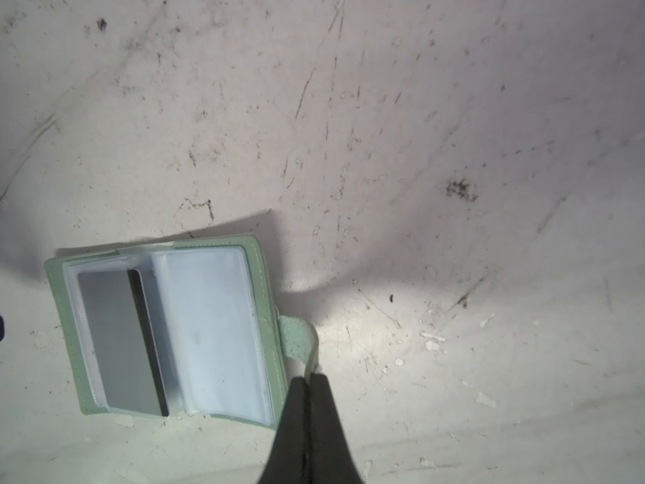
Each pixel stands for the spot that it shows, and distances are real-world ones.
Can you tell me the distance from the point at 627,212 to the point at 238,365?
18.7 cm

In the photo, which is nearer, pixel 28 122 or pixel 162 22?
pixel 162 22

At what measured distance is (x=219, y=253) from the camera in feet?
0.46

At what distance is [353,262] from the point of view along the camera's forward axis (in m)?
0.14

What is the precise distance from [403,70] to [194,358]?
176 millimetres

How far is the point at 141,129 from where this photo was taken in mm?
144

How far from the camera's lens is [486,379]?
0.14 m

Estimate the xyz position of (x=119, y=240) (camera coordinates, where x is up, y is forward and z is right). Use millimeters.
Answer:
(1, 160, -126)

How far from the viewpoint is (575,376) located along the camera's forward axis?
0.13 m

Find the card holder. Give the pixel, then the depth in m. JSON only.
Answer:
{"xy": [213, 327], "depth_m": 0.148}

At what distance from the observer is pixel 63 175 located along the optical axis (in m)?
0.16

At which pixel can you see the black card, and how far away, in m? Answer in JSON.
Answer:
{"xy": [120, 339], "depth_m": 0.157}

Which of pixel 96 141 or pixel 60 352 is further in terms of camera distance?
pixel 60 352

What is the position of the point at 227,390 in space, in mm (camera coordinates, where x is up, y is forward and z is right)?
(-79, 153, -55)

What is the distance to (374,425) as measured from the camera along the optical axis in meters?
0.15

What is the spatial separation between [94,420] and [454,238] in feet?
0.89

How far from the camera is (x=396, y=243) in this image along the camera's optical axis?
0.437 feet
